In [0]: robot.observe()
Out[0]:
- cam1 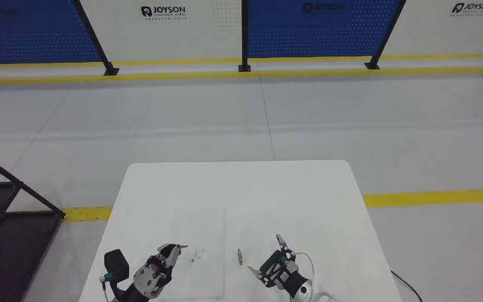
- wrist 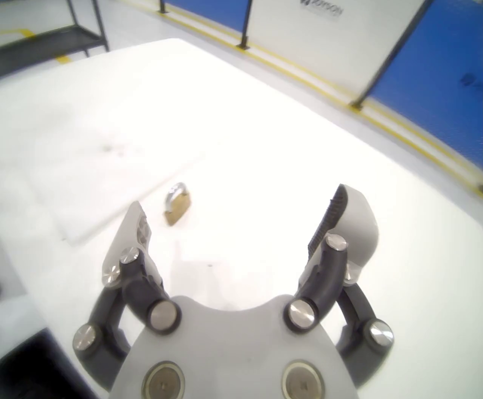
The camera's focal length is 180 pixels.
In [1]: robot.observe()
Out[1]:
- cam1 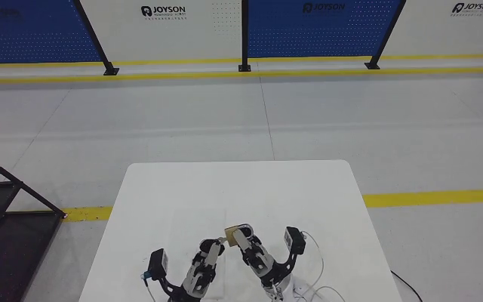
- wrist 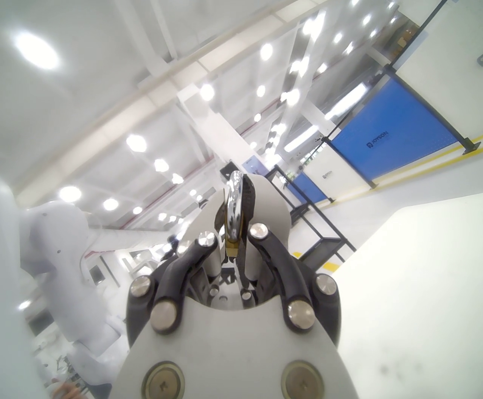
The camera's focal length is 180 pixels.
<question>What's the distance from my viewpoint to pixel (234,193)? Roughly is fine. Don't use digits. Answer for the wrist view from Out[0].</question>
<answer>two hundred ninety millimetres</answer>
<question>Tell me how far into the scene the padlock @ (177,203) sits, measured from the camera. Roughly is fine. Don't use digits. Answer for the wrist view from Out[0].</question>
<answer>two hundred twenty-eight millimetres</answer>
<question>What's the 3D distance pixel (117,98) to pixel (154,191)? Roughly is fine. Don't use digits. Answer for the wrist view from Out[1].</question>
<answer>two thousand nine hundred seventy-nine millimetres</answer>
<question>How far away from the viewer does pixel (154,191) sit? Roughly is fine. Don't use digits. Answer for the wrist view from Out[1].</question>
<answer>five thousand three hundred seventy-eight millimetres</answer>
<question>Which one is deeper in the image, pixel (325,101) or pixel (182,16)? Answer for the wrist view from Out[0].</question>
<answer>pixel (182,16)</answer>
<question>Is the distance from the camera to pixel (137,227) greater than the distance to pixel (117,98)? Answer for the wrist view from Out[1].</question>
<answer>yes</answer>
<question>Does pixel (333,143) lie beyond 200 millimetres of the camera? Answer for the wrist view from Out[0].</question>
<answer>yes</answer>
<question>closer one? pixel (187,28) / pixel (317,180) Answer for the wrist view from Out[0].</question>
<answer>pixel (317,180)</answer>
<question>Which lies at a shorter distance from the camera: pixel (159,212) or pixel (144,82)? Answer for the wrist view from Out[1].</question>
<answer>pixel (144,82)</answer>
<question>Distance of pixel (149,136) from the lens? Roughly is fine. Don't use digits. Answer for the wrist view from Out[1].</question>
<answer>three thousand six hundred eighty-three millimetres</answer>
